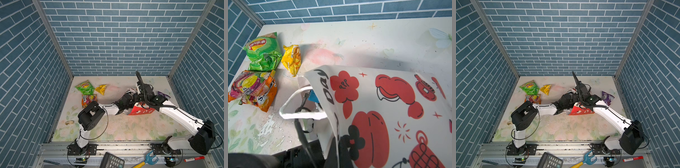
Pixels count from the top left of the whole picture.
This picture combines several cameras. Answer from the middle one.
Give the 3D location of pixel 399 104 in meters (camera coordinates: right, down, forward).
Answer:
(0.091, 0.029, 0.145)

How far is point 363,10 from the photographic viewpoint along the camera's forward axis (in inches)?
16.14

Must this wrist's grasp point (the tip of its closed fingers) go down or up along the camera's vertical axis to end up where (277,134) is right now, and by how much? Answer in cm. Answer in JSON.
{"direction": "down", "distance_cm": 11.2}

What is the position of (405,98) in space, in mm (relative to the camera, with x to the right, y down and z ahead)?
(103, 21, 153)

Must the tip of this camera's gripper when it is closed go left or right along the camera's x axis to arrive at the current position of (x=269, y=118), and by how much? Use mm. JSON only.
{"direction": "left", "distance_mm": 261}

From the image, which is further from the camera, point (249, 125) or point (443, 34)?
point (249, 125)

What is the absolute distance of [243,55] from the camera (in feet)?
1.772

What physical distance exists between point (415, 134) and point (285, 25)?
678 millimetres

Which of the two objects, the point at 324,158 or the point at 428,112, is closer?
the point at 324,158

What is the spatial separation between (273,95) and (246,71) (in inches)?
5.47

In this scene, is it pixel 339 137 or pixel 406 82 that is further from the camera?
pixel 406 82

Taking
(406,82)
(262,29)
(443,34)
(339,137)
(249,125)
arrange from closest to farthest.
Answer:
(339,137), (406,82), (443,34), (249,125), (262,29)

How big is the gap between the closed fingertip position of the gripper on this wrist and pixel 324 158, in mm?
47

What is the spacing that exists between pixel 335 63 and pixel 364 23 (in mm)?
211

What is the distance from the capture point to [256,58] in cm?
39.1

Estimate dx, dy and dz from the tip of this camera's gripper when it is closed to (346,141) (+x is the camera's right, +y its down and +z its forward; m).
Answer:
(0.011, 0.004, 0.009)

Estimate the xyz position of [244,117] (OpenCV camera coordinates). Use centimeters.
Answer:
(-38.9, 12.8, 36.9)

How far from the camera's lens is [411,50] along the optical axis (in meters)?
0.331

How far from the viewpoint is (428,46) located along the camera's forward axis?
1.064ft

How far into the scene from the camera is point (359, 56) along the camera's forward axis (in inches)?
14.23

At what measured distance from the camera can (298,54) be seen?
354 millimetres

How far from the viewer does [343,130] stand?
10.6cm

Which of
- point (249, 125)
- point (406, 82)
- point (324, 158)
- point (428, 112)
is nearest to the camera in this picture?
point (324, 158)

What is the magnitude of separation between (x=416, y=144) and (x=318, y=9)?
0.551 meters

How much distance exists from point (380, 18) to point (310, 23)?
12.99 inches

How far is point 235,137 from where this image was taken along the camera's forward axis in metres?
0.346

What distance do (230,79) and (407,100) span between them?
78.2 centimetres
